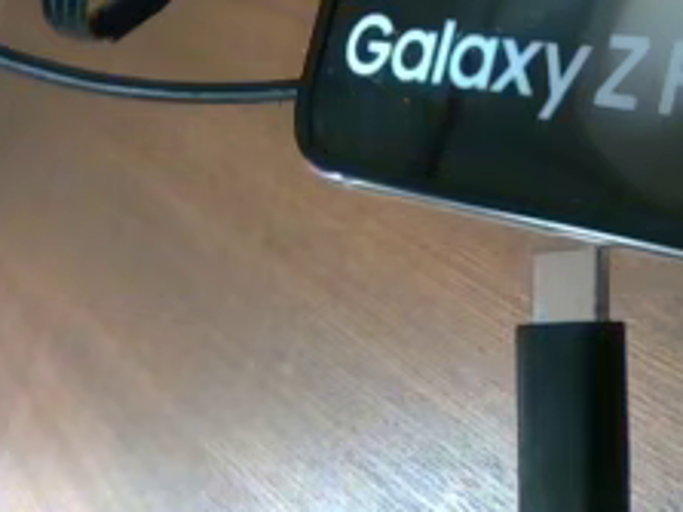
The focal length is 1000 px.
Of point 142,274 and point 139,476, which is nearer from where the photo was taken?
point 139,476

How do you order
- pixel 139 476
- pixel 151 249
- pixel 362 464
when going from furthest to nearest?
pixel 151 249 > pixel 139 476 > pixel 362 464

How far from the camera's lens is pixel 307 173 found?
1.302 feet

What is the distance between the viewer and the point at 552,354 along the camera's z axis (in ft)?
0.30

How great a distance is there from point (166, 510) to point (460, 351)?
175 mm

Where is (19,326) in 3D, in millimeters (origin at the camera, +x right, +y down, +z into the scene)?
(-168, 38, 598)

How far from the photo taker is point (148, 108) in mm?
530

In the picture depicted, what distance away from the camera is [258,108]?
0.44m

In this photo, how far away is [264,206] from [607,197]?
0.33 m

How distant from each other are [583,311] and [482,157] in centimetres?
1.8

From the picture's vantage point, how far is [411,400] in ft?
1.04

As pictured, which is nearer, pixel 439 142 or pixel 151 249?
pixel 439 142

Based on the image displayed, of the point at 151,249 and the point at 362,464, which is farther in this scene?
the point at 151,249

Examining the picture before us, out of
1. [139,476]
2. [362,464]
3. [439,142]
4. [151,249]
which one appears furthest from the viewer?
[151,249]

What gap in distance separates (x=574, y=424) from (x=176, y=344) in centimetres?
37.3

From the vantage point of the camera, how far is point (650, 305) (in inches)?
9.80

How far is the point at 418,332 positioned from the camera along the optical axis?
32.2 cm

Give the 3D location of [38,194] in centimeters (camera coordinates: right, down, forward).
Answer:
(-16.5, -3.5, 62.3)

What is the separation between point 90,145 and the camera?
57.8cm

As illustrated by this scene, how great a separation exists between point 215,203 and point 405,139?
351 mm

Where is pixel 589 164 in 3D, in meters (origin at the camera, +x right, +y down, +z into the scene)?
(0.023, -0.008, 0.089)

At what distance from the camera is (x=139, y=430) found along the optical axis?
0.46 meters
